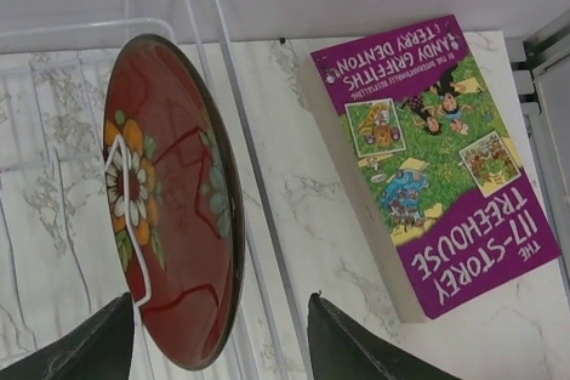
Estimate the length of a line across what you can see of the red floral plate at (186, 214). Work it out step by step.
Physical size ≈ 14.5 cm
Edges: (145, 36), (206, 365)
Apparent size = sqrt((206 - 145)^2 + (365 - 36)^2) = 335 px
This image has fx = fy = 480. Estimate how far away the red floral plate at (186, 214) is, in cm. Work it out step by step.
Distance from the camera = focal length * physical size / apparent size = 480 * 14.5 / 335 = 20.8 cm
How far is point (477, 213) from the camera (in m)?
0.334
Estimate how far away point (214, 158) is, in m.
0.178
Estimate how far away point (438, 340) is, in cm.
34.1
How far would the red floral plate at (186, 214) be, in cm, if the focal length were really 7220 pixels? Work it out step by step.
Distance from the camera = focal length * physical size / apparent size = 7220 * 14.5 / 335 = 312.5 cm
